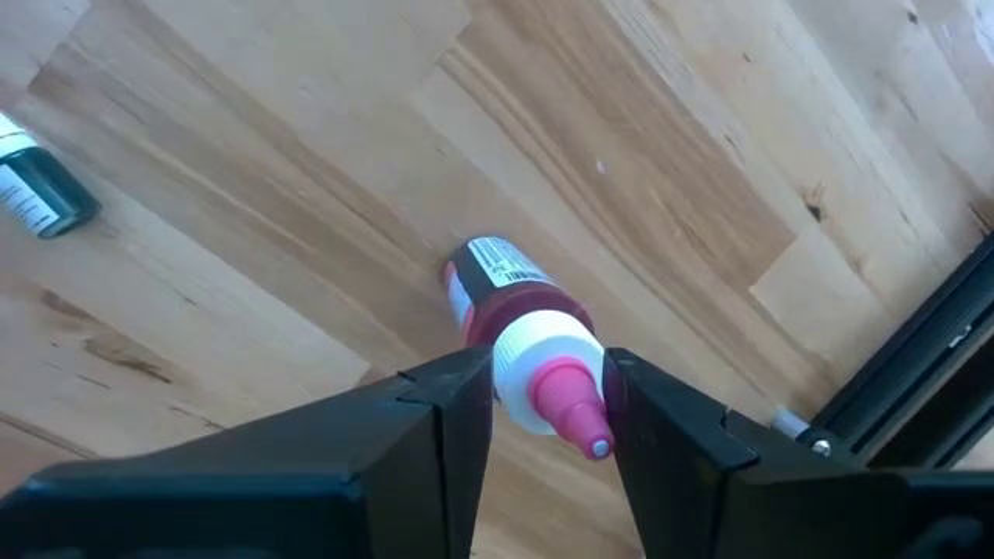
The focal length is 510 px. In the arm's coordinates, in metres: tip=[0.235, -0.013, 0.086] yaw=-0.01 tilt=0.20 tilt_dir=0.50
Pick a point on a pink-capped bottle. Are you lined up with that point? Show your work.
Pink-capped bottle: pixel (521, 336)
Where the gripper would land: (555, 364)
Error right in the image ~ -0.006 m
Error up in the image ~ 0.004 m
Image right, in the arm's axes = (cos(yaw), sin(yaw)) = (cos(-0.01), sin(-0.01)) = (1.000, -0.010)
Image up, in the arm's axes = (-sin(yaw), cos(yaw)) = (0.010, 1.000)
Move = error right * image right + error up * image up = -0.006 * (1.000, -0.010) + 0.004 * (0.010, 1.000) = (-0.006, 0.004) m
Target = tip + move = (0.235, -0.013) + (-0.006, 0.004) = (0.229, -0.009) m
Distance to move = sqrt((-0.006)**2 + 0.004**2) = 0.007 m
Lined up (within 0.02 m)? 0.007 < 0.02, so yes
